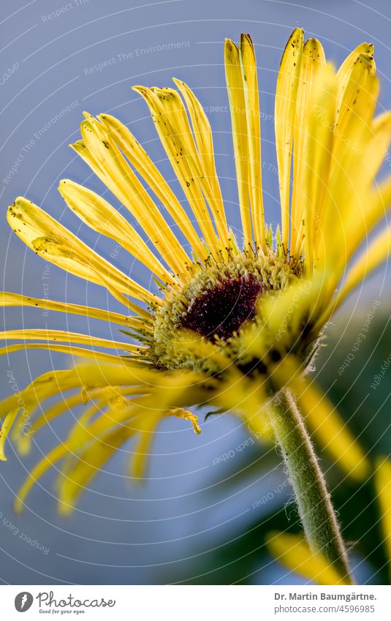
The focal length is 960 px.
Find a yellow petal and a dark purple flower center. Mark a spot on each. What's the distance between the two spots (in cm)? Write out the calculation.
Yellow petal: pixel (304, 146), depth ≈ 14.3 cm
Dark purple flower center: pixel (224, 307), depth ≈ 15.3 cm
Gap across the image ≈ 2.7 cm
Depth gap = 15.3 − 14.3 = 1.0 cm
Straight-line distance = √(gap across the image² + depth gap²) = √(2.7² + 1.0²) = 2.9 cm
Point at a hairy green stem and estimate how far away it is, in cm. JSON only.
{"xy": [308, 483], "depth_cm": 14.0}
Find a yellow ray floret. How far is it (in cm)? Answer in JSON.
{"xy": [302, 559], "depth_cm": 15.0}
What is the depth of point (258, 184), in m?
0.158
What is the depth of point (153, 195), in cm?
16.0
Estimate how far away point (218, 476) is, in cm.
15.9
